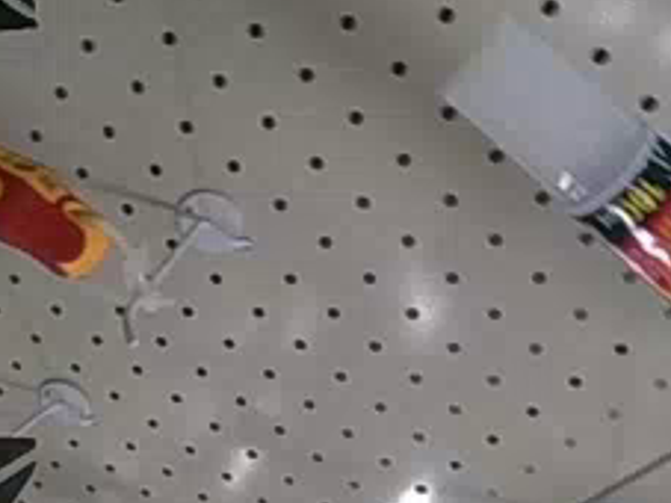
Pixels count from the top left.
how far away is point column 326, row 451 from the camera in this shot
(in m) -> 0.380 meters
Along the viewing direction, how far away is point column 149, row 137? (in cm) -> 30.9 centimeters
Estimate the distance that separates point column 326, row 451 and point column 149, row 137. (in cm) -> 20.6 centimeters
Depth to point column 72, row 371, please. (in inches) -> 15.3 inches
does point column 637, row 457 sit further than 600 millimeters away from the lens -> Nope
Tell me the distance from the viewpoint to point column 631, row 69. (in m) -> 0.259 meters
